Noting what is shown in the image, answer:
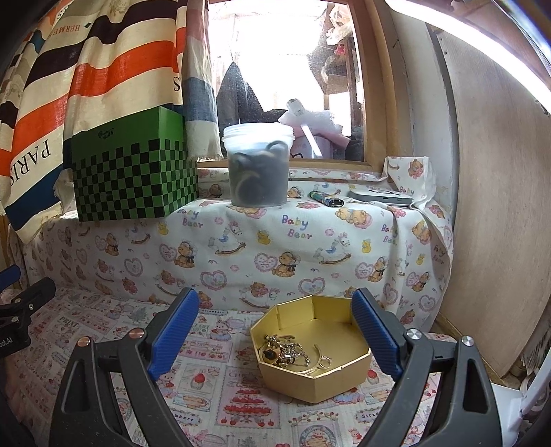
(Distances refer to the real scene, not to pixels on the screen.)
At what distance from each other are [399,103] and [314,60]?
488 mm

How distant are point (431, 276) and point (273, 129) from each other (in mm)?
328

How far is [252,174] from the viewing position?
0.249 m

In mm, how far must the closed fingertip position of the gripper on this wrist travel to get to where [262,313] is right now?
165

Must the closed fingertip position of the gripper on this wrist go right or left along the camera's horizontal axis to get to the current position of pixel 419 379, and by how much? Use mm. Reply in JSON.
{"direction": "right", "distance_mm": 43}

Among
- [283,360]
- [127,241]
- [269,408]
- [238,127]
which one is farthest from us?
[127,241]

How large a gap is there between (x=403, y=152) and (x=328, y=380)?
392 mm

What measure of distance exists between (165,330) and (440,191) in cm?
38.9

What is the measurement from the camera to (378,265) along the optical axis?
266 millimetres

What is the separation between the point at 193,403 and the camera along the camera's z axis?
0.431ft

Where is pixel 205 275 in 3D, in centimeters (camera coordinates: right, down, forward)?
(-9.3, 5.7, 26.6)

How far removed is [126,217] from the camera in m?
0.221

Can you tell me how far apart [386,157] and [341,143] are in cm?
10.8

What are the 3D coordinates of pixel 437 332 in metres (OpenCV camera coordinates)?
(0.274, 0.170, 0.248)

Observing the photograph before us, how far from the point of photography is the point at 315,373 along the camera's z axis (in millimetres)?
166

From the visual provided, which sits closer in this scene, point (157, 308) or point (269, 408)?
point (269, 408)

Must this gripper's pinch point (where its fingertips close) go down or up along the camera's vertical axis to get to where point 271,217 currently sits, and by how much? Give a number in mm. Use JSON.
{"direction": "up", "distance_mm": 54}

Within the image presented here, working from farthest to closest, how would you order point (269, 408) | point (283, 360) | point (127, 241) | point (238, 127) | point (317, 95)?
1. point (317, 95)
2. point (127, 241)
3. point (238, 127)
4. point (283, 360)
5. point (269, 408)

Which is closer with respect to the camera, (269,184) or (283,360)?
(283,360)

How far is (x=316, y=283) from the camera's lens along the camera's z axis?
0.275m

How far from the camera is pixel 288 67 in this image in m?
0.609

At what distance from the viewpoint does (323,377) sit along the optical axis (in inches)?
4.96

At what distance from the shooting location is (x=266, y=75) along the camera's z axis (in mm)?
629

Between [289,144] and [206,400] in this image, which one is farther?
[289,144]

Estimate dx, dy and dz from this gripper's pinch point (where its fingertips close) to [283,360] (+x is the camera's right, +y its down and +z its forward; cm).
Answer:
(0.6, 9.4, 5.6)

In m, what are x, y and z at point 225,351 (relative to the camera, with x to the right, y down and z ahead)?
(-0.057, 0.135, 0.206)

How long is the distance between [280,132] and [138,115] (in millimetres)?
175
